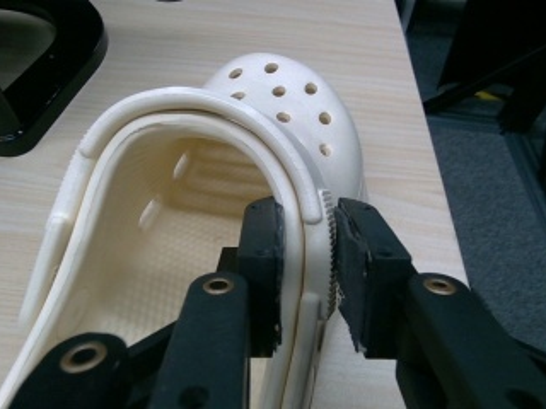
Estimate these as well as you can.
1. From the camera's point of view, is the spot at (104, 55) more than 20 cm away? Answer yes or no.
yes
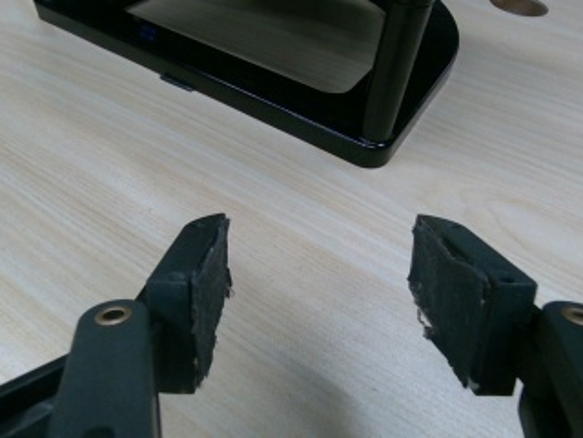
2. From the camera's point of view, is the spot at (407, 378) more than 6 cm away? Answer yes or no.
yes
